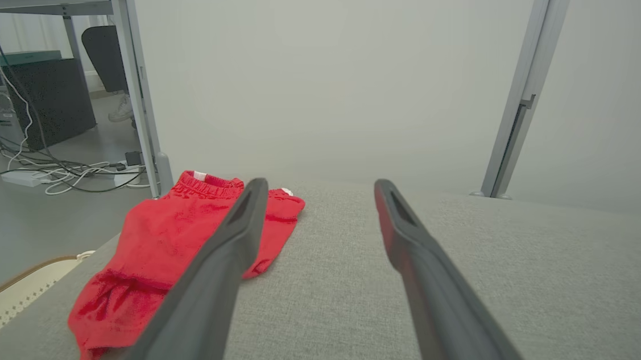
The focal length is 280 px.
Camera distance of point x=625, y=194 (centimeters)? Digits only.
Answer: 65.2
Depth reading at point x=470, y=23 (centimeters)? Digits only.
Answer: 57.8
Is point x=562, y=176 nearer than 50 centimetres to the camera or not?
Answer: No.
